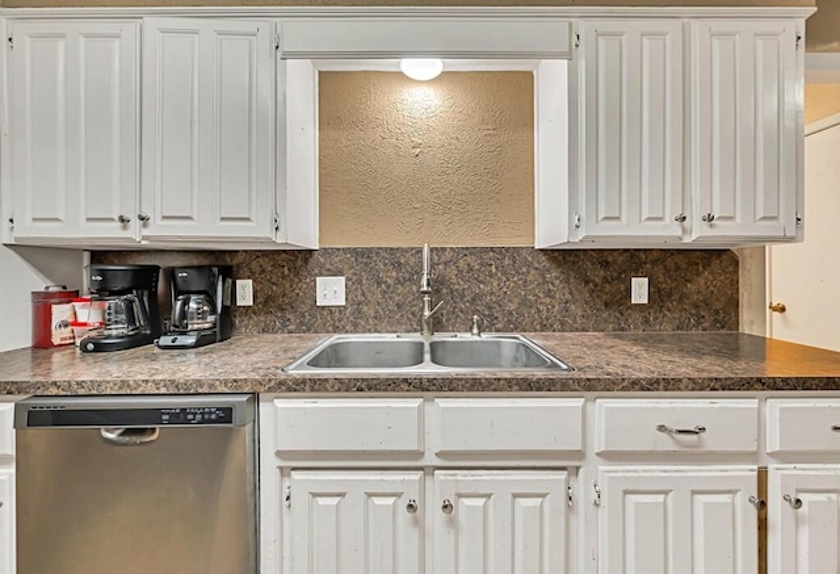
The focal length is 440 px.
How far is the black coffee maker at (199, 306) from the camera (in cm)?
169.5
